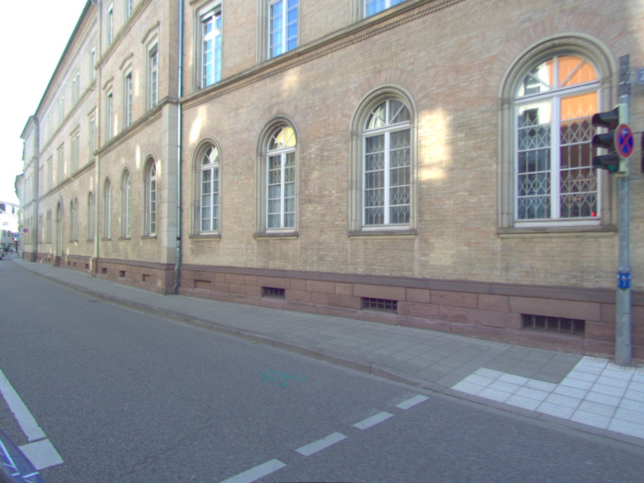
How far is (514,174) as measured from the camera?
651 cm

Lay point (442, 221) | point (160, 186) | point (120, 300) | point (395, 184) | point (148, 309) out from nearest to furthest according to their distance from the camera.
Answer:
point (442, 221) → point (395, 184) → point (148, 309) → point (120, 300) → point (160, 186)

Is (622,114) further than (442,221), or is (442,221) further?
(442,221)

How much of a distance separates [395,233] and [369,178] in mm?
1578

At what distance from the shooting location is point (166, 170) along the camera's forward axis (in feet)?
40.7

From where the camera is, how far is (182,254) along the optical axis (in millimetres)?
12392

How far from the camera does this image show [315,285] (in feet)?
29.0

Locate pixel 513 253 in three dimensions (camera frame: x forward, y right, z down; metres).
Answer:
(6.37, 3.02, 0.19)

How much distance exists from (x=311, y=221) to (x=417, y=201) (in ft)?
8.48

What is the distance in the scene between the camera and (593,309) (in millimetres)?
5667

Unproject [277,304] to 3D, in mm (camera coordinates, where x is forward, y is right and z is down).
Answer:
(9529, -1066, 1443)

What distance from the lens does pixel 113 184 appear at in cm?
1735

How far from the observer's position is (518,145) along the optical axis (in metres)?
6.56

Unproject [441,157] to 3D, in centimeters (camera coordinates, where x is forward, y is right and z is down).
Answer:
(714, 212, -144)

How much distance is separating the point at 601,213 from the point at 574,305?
1363 millimetres

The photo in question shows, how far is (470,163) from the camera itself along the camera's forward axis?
681 cm

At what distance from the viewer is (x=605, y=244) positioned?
5652mm

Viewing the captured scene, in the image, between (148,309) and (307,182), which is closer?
(307,182)

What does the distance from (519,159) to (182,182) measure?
958cm

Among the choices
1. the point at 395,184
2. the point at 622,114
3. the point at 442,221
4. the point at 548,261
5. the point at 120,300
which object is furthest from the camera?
the point at 120,300

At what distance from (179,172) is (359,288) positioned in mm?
7442

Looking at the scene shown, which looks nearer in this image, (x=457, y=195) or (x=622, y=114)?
(x=622, y=114)

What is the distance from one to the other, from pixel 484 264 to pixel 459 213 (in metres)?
0.92
